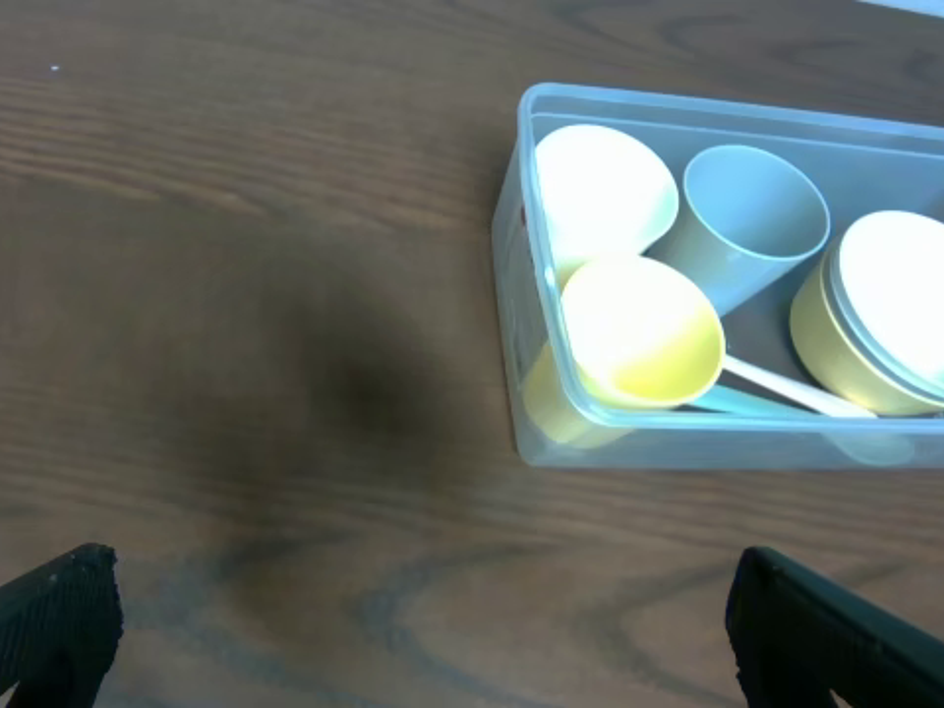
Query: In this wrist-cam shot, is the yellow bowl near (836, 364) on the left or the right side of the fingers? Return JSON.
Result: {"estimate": "right"}
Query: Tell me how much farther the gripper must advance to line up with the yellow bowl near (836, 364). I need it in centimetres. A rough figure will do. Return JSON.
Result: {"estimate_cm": 25}
